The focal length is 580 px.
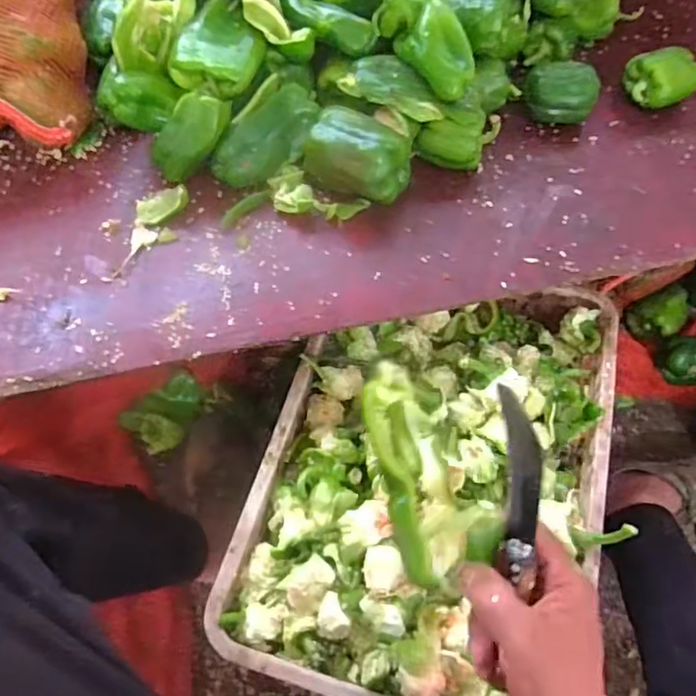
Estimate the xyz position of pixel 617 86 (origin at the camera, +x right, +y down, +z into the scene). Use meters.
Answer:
(0.387, -0.376, 0.831)

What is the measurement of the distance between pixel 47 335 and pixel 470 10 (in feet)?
2.005

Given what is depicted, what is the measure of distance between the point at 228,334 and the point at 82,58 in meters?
0.403

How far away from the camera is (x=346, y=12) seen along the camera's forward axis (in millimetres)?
708

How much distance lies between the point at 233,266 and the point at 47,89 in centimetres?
31.7

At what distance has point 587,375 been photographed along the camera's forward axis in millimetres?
678

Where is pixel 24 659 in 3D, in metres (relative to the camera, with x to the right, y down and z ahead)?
(-0.221, 0.213, 0.395)

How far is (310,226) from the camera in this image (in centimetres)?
68.6

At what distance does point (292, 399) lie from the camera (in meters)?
0.653

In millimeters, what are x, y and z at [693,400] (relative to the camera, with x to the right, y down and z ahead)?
(561, 85, 939)

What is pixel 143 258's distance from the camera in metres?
0.664

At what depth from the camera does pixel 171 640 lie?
0.772 m

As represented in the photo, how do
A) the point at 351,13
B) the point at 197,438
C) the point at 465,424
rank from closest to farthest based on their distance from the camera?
1. the point at 465,424
2. the point at 351,13
3. the point at 197,438

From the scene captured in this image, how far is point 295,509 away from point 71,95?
56.8 cm

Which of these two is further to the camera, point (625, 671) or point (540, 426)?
point (625, 671)

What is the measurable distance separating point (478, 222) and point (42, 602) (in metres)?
0.577

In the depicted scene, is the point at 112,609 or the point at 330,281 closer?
the point at 330,281

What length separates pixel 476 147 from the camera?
27.63 inches

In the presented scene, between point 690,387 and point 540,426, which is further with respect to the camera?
point 690,387

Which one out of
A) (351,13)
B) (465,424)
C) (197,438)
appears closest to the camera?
(465,424)

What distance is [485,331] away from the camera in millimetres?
730

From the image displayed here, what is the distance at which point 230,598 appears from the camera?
1.857ft

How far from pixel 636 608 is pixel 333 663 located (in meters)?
0.366
